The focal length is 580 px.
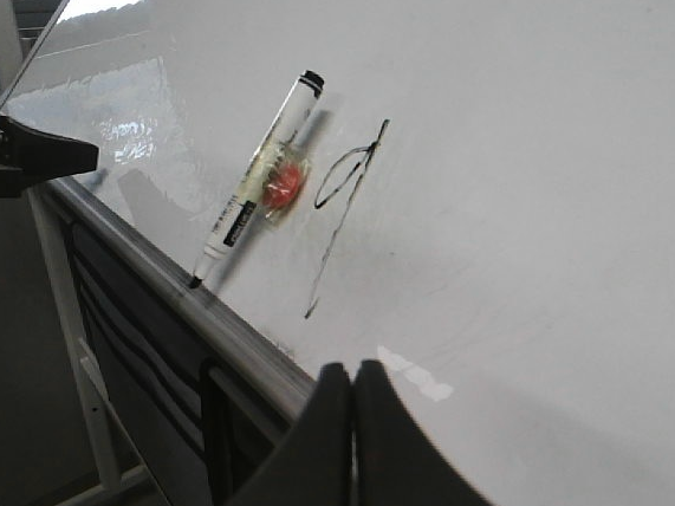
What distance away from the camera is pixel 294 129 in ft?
1.068

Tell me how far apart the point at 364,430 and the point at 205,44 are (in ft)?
1.528

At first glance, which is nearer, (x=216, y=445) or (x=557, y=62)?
(x=557, y=62)

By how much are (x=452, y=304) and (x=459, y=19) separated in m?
0.157

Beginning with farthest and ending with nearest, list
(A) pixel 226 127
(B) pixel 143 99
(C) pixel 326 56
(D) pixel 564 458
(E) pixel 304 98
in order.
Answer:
1. (B) pixel 143 99
2. (A) pixel 226 127
3. (C) pixel 326 56
4. (E) pixel 304 98
5. (D) pixel 564 458

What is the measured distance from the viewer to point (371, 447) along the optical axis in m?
0.080

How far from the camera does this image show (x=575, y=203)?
0.220 meters

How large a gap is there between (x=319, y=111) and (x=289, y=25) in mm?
101

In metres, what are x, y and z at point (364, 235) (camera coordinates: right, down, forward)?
(0.013, -0.008, 0.285)

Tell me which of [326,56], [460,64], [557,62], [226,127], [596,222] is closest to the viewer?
[596,222]

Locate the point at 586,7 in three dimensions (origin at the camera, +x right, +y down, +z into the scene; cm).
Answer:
(10.9, -10.7, 25.1)

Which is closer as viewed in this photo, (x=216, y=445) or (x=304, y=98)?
(x=304, y=98)

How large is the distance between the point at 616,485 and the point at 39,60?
0.847m

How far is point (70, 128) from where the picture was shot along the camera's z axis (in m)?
0.611

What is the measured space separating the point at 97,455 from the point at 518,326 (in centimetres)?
114.0

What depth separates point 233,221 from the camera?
12.82 inches

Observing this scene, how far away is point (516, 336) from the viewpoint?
215 millimetres

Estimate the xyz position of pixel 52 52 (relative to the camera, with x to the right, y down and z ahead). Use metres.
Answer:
(-0.370, -0.260, 0.764)

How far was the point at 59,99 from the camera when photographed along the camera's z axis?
0.669 metres

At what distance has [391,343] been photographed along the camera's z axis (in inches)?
9.83

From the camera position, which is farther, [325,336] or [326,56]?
[326,56]

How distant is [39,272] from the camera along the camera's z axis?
3.200ft

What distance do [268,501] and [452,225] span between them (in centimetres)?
19.9
